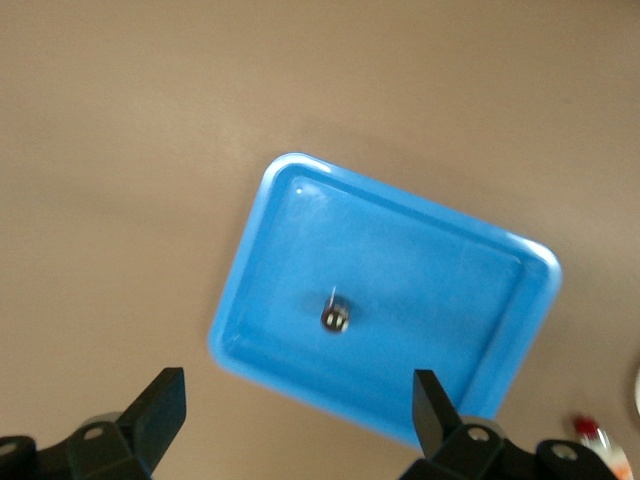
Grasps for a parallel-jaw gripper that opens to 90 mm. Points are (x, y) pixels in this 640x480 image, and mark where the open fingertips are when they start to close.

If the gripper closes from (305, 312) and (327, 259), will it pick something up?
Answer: No

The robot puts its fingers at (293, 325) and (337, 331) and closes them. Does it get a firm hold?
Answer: No

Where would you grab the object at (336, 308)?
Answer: [[313, 308], [357, 315]]

